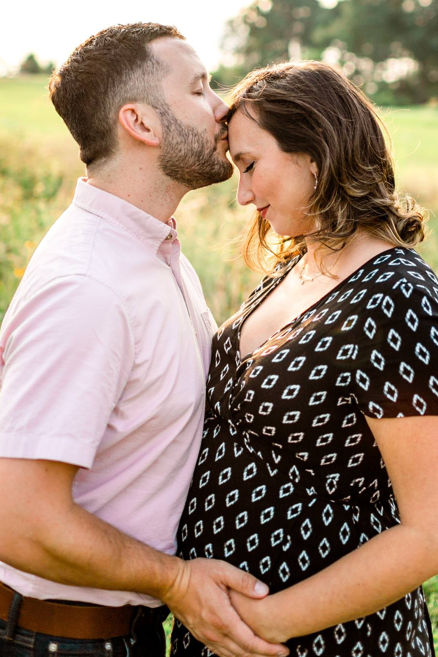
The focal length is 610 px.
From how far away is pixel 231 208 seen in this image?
10457mm

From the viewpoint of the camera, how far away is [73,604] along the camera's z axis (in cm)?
172

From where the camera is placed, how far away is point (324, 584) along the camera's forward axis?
5.24 feet

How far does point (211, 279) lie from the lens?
18.4 feet

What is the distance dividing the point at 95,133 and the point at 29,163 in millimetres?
10364

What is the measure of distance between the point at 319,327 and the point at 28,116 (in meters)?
21.7

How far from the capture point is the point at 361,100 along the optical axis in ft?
6.87

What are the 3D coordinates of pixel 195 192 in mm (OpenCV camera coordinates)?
(-369, -2153, 9657)

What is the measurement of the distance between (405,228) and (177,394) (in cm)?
89

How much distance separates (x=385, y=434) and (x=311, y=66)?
4.29ft

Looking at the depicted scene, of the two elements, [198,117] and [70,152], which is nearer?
[198,117]

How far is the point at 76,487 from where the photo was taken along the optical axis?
1712 mm

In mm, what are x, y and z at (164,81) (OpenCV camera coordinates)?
(-181, -822, 2038)

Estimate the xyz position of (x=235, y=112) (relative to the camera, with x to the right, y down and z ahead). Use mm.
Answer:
(60, -767, 2169)

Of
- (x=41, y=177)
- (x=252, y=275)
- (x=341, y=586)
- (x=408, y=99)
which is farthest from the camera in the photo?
(x=408, y=99)

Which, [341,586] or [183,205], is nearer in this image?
[341,586]

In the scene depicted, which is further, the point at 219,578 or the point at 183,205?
the point at 183,205

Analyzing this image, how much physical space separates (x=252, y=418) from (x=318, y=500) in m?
0.29

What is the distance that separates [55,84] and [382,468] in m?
1.64

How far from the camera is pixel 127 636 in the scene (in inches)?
70.9

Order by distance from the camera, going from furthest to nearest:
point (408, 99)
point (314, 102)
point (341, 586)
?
1. point (408, 99)
2. point (314, 102)
3. point (341, 586)

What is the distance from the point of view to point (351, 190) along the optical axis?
1974 mm

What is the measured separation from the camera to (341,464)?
1.67 m
